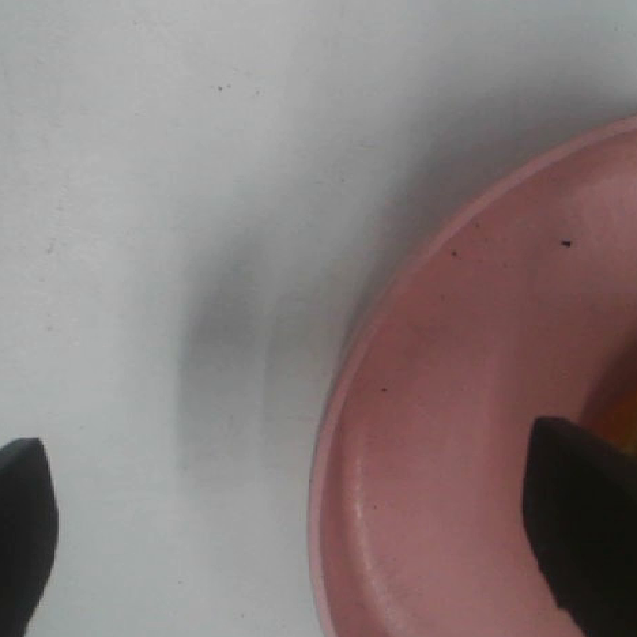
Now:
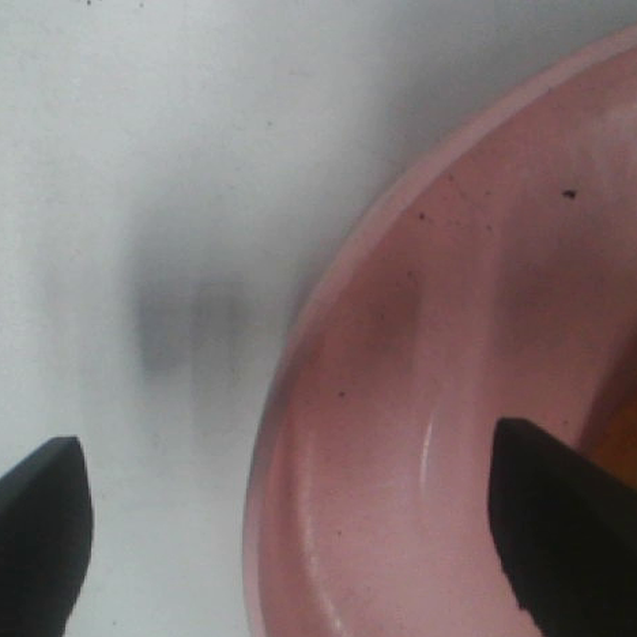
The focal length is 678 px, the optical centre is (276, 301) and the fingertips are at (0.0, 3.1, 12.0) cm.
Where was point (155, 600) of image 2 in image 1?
[222, 562]
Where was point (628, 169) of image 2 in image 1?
[610, 226]
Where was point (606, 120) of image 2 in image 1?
[592, 190]
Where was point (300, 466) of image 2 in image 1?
[348, 448]
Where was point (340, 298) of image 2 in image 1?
[386, 313]
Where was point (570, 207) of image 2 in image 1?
[567, 253]
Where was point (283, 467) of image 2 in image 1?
[336, 449]
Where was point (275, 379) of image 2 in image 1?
[333, 375]
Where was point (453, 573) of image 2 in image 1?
[464, 548]
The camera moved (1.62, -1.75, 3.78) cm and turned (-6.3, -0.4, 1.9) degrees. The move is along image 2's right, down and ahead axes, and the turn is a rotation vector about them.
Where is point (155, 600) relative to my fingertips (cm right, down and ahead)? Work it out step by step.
Match in image 1: (222, 562)
Lens distortion: small
Corrected for the turn = (222, 562) rotated by (6.3, 0.4, -1.9) degrees = (236, 481)
Disparity in y = 481 − 600 = -119 px
Pixels from centre = 481 − 301 = 180 px
Depth = (focal length × move down − pixels from centre × move ahead) ÷ disparity = (678 × (-1.75) − 180 × 3.78) ÷ (-119) = (-1186.5 − 680.4) ÷ (-119) = -1866.9 ÷ (-119) = 15.7 cm
Right of the camera = (x − centre x) × depth ÷ focal length = (155 − 276) × 15.7 ÷ 678 = -2.8 cm
Down from the camera = (y − centre y) × depth ÷ focal length = (600 − 301) × 15.7 ÷ 678 = 6.9 cm
Offset = (right, down, depth) − fingertips = (-2.8, 6.9, 15.7) − (0.0, 3.1, 12.0) = (-2.8, 3.8, 3.7) cm
Between the fingers? no
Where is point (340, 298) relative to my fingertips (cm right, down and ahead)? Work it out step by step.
Match in image 1: (386, 313)
Lens distortion: small
Corrected for the turn = (386, 313) rotated by (6.3, 0.4, -1.9) degrees = (390, 234)
Disparity in y = 234 − 298 = -64 px
Pixels from centre = 234 − 301 = -67 px
Depth = (focal length × move down − pixels from centre × move ahead) ÷ disparity = (678 × (-1.75) − (-67) × 3.78) ÷ (-64) = (-1186.5 − (-253.26)) ÷ (-64) = -933.24 ÷ (-64) = 14.6 cm
Right of the camera = (x − centre x) × depth ÷ focal length = (340 − 276) × 14.6 ÷ 678 = 1.4 cm
Down from the camera = (y − centre y) × depth ÷ focal length = (298 − 301) × 14.6 ÷ 678 = -0.1 cm
Offset = (right, down, depth) − fingertips = (1.4, -0.1, 14.6) − (0.0, 3.1, 12.0) = (1.4, -3.2, 2.6) cm
Between the fingers? no
